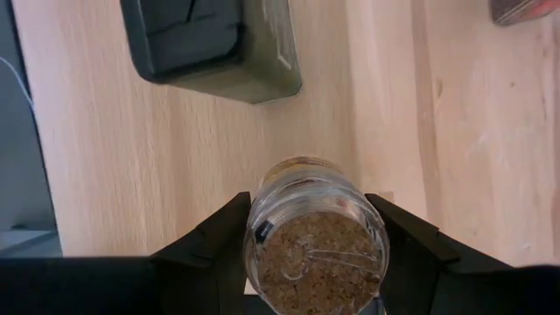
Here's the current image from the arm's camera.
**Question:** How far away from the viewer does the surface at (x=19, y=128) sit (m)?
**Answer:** ~1.33 m

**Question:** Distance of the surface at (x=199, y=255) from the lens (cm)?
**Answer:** ~6 cm

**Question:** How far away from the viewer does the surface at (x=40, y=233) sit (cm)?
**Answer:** ~129 cm

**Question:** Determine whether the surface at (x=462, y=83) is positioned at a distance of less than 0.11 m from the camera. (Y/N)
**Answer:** N

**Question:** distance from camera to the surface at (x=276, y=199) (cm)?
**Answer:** ~8 cm

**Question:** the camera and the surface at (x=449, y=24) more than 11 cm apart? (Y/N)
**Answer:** Y

